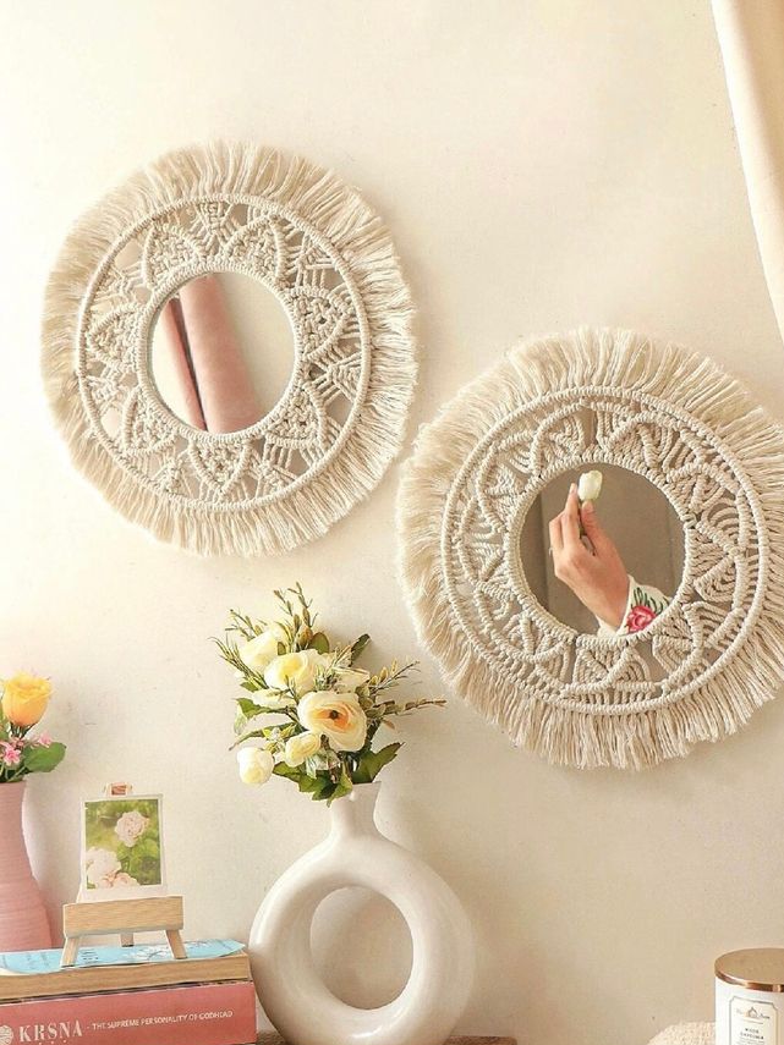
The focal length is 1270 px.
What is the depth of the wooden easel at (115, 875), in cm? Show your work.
Edge pixels: (123, 784), (123, 946)
Real size ≈ 17.8 cm
Size in pixels = 946 − 784 = 162 px
Distance = focal length × real size / size in pixels = 1270 × 17.8 / 162 = 139.5 cm
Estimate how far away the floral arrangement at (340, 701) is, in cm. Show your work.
Edge pixels: (216, 641), (393, 760)
Real size ≈ 24.2 cm
Size in pixels = √((393 − 216)² + (760 − 641)²) = 213 px
Distance = focal length × real size / size in pixels = 1270 × 24.2 / 213 = 144.3 cm
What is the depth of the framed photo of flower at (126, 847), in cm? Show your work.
Edge pixels: (120, 794), (120, 899)
Real size ≈ 11.9 cm
Size in pixels = 899 − 794 = 105 px
Distance = focal length × real size / size in pixels = 1270 × 11.9 / 105 = 143.9 cm
